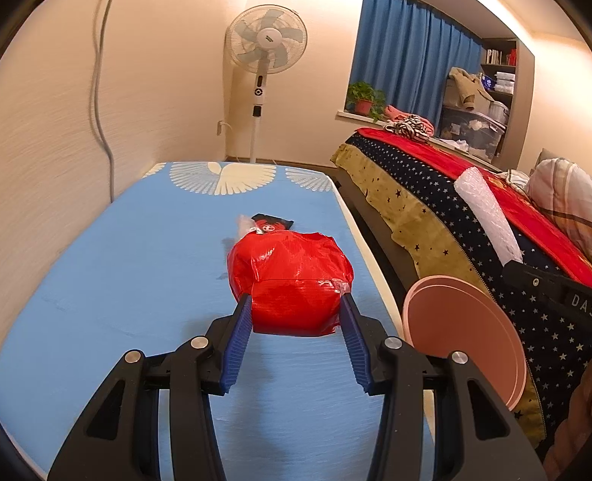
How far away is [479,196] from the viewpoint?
139mm

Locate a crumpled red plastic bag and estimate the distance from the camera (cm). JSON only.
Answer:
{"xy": [289, 273], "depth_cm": 12.6}

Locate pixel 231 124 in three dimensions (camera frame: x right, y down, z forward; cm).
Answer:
(-43.8, -79.0, 140.8)

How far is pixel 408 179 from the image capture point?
0.605 metres

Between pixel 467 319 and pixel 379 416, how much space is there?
30.3 centimetres

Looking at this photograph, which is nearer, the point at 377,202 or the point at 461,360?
the point at 461,360

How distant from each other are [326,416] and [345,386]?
0.032 meters

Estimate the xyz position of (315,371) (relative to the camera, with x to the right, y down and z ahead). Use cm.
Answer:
(1.6, 11.3, 17.9)

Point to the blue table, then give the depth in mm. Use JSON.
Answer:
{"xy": [126, 266], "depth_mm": 241}

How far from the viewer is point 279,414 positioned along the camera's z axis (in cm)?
14.3

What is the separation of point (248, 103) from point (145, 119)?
1118 mm

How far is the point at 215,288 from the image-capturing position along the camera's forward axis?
0.246m

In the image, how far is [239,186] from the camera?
0.484m

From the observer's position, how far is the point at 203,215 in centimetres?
36.9

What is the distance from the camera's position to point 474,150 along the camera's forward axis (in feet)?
5.496

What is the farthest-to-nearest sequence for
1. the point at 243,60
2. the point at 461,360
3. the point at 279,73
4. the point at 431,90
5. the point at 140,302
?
the point at 431,90, the point at 279,73, the point at 243,60, the point at 140,302, the point at 461,360

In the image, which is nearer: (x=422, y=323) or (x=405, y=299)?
(x=405, y=299)

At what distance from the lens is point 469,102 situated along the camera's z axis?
4.868ft

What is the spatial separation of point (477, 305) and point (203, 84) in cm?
114.6
